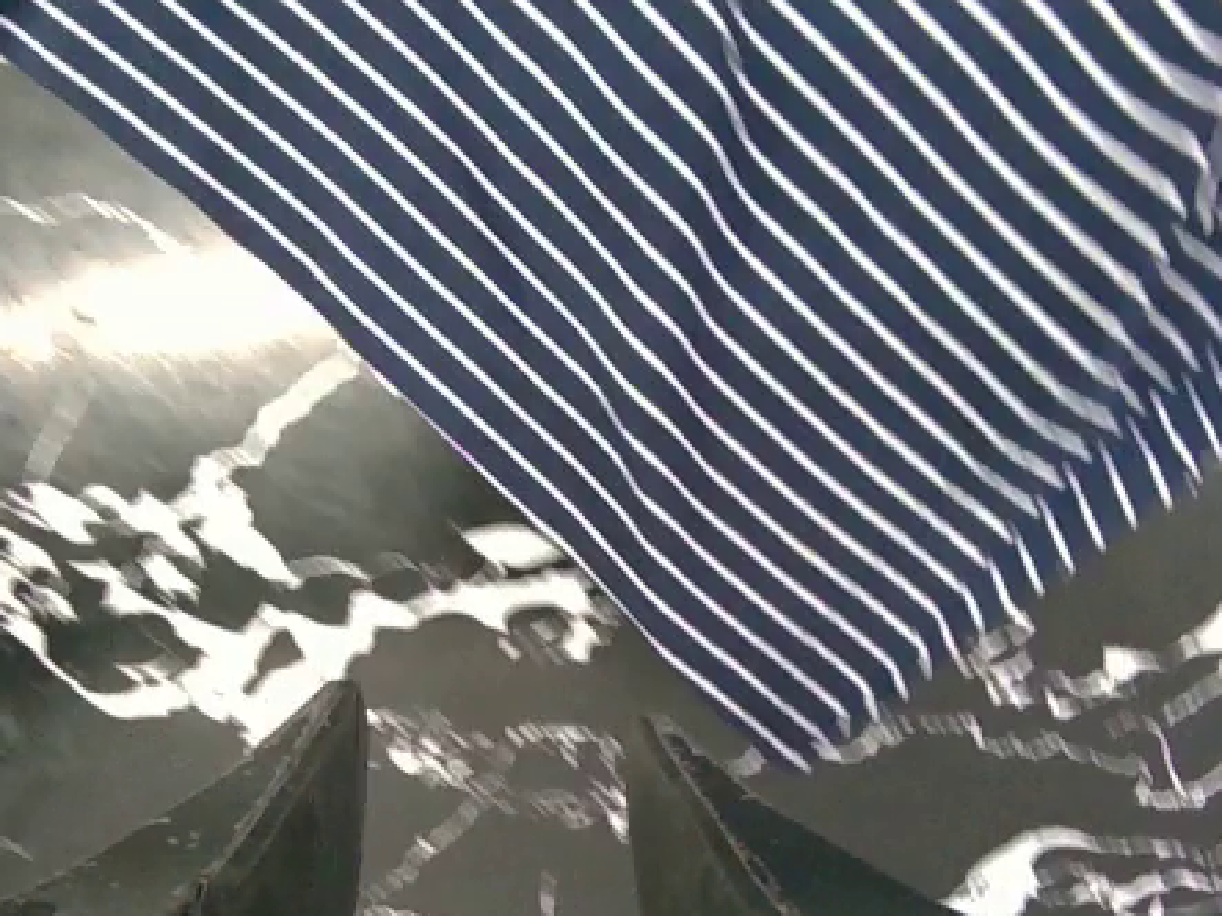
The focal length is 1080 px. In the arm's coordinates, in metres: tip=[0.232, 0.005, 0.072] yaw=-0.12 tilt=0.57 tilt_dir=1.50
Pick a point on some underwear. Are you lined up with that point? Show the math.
Underwear: pixel (845, 266)
Going straight down, the gripper lands at: (497, 590)
Error right in the image ~ 0.062 m
Error up in the image ~ 0.061 m
Image right, in the arm's axes = (cos(yaw), sin(yaw)) = (cos(-0.12), sin(-0.12)) = (0.993, -0.120)
Image up, in the arm's axes = (-sin(yaw), cos(yaw)) = (0.120, 0.993)
Move = error right * image right + error up * image up = 0.062 * (0.993, -0.120) + 0.061 * (0.120, 0.993) = (0.069, 0.053) m
Goal = tip + move = (0.232, 0.005) + (0.069, 0.053) = (0.301, 0.058) m
Distance to move = sqrt(0.069**2 + 0.053**2) = 0.087 m
Lined up (within 0.02 m)? 0.087 >= 0.02, so no
